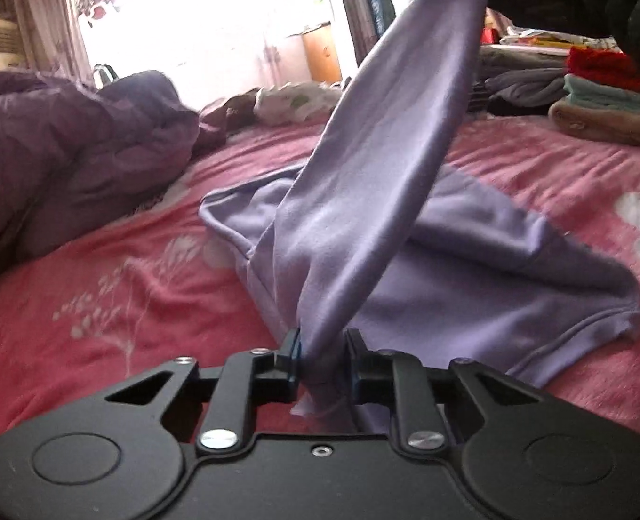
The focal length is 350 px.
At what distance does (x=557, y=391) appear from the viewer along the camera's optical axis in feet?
0.511

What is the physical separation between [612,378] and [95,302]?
1.505ft

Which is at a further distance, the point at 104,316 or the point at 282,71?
the point at 282,71

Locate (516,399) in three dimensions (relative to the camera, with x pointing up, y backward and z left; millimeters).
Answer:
(-35, -72, -49)

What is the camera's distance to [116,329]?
28.0 centimetres

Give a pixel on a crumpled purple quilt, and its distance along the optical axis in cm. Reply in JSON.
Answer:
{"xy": [48, 164], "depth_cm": 48.3}

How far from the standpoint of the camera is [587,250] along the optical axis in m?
0.205

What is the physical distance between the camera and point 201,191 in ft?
1.848

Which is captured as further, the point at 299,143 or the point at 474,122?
the point at 299,143

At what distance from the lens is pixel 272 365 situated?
0.103 m

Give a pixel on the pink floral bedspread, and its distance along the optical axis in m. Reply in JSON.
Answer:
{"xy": [109, 282], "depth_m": 0.357}

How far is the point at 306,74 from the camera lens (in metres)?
3.334

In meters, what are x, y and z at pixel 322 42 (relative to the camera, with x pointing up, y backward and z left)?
(2.062, -2.880, -0.020)

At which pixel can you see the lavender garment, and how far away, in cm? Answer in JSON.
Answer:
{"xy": [462, 273], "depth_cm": 24.7}

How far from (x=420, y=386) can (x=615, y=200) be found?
0.388 m

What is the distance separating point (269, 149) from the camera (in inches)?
26.17

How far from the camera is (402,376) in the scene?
0.086 m

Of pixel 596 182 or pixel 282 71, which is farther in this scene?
pixel 282 71

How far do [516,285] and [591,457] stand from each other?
204 mm

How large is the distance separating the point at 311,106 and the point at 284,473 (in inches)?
33.23
